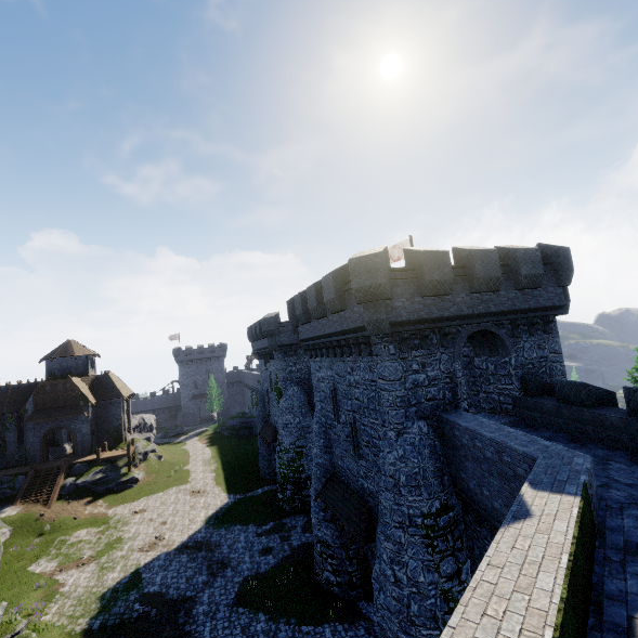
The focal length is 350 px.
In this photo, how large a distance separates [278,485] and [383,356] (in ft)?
78.3

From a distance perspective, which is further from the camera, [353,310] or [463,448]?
[353,310]

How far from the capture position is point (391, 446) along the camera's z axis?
1376 cm

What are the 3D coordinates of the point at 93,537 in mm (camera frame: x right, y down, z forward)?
(-18468, 17967, 28210)

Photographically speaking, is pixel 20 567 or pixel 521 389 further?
pixel 20 567

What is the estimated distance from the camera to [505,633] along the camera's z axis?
3.76 meters

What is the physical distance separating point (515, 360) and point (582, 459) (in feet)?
27.5

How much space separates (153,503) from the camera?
33985mm

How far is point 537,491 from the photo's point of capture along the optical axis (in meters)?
6.80

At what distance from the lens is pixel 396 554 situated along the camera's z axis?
13045 mm

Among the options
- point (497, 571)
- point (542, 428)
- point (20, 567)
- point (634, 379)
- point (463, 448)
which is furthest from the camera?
point (634, 379)

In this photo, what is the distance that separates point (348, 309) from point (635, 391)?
32.2 ft

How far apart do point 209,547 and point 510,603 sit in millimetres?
27008

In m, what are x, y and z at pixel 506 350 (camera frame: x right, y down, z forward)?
(8.56, 1.45, 16.06)

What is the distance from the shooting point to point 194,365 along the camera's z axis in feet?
255

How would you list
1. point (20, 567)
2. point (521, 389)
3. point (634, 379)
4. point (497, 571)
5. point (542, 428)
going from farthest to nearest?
1. point (634, 379)
2. point (20, 567)
3. point (521, 389)
4. point (542, 428)
5. point (497, 571)

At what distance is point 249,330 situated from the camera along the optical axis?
39.7 meters

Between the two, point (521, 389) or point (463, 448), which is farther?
point (521, 389)

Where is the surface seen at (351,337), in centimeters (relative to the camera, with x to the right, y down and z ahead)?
(145, 84, 1555)

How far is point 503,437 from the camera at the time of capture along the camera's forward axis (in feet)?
33.8

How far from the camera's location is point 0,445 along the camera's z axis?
39.4 metres

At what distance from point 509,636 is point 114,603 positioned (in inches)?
987

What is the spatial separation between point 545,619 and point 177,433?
6955 cm
